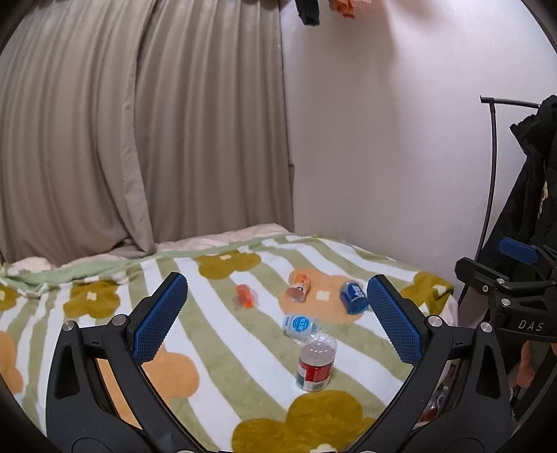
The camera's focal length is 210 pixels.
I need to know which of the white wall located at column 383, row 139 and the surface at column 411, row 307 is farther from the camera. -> The white wall located at column 383, row 139.
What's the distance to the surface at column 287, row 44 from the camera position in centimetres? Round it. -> 116 centimetres.
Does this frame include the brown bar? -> No.
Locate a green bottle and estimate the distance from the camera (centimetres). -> Not visible.
